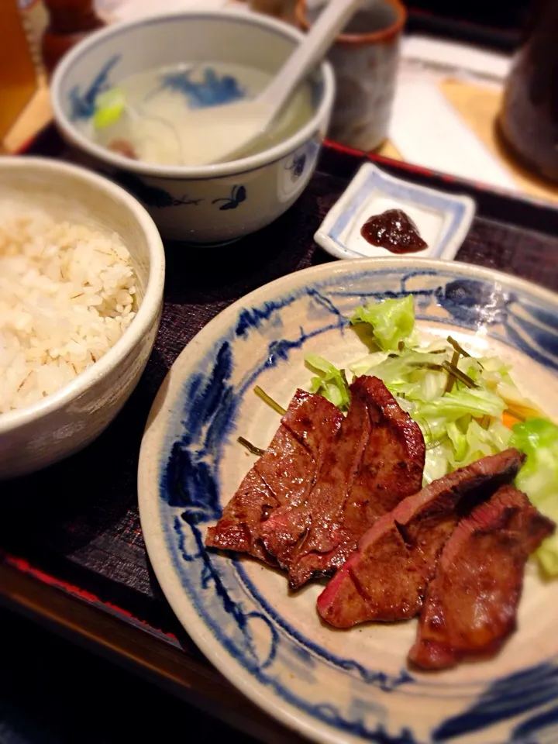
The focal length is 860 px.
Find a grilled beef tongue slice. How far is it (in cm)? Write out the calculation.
Position in the image: (349, 486)
Endpoints: (289, 583), (401, 408)
Span in the image = sqrt((401 - 289)^2 + (583 - 408)^2) = 208 px
Actual span ≈ 7.7 cm
Distance from the camera = focal length * actual span / span in the image = 860 * 7.7 / 208 = 31.8 cm
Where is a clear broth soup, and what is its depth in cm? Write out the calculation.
Position in the image: (173, 104)
Endpoints: (80, 125), (310, 94)
Span in the image = sqrt((310 - 80)^2 + (125 - 94)^2) = 232 px
Actual span ≈ 11.7 cm
Distance from the camera = focal length * actual span / span in the image = 860 * 11.7 / 232 = 43.4 cm
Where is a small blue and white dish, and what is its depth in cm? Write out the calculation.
Position in the image: (405, 197)
Endpoints: (325, 218), (473, 215)
Span in the image = sqrt((473 - 325)^2 + (218 - 215)^2) = 148 px
Actual span ≈ 7.2 cm
Distance from the camera = focal length * actual span / span in the image = 860 * 7.2 / 148 = 41.8 cm
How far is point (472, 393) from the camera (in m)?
0.35
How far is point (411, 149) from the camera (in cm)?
50.5
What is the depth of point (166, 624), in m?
0.31
